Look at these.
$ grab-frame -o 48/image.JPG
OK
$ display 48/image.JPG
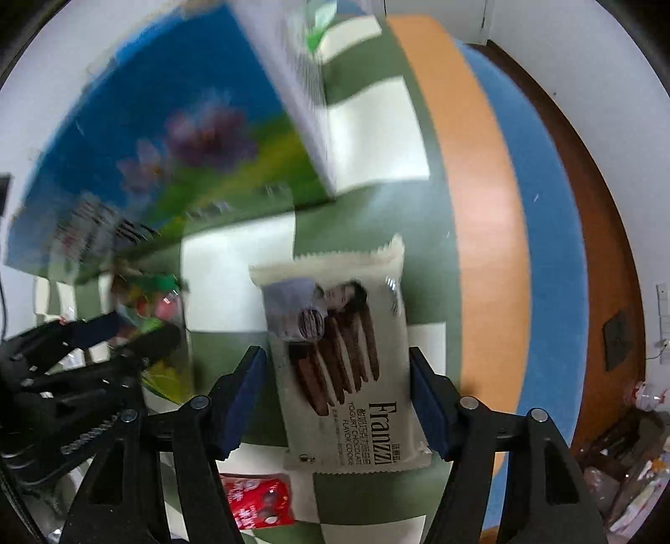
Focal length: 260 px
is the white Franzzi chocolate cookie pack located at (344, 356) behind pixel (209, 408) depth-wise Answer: Yep.
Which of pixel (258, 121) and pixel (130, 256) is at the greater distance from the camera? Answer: Pixel (130, 256) is the more distant one.
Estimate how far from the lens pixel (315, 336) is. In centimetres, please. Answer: The depth is 10.8 centimetres.
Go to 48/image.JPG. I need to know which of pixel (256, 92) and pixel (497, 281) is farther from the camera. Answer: Pixel (497, 281) is further away.
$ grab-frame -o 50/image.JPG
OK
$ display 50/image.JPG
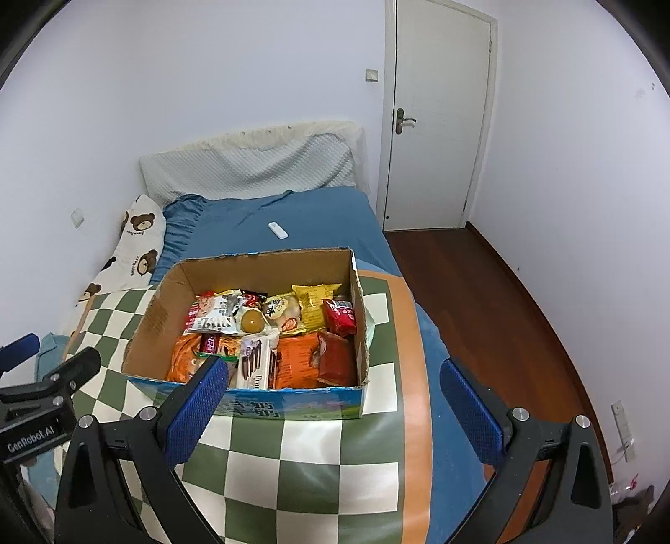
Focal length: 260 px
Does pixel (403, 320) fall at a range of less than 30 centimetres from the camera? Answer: Nope.
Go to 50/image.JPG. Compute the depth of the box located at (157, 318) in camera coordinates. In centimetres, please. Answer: Depth: 35.4 centimetres.
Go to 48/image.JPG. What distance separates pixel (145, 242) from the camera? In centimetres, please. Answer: Depth: 15.8 centimetres.
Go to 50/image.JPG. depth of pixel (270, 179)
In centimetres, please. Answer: Around 150.0 centimetres.
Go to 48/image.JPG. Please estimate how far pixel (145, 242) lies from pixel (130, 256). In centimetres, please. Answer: Approximately 3.4 centimetres.
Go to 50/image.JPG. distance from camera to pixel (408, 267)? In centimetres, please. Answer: 175.7 centimetres, roughly.
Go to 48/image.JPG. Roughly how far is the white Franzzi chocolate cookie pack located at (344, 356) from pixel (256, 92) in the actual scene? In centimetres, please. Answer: It's about 10.7 centimetres.
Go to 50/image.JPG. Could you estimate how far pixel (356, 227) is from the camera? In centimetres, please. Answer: Close to 126.9 centimetres.
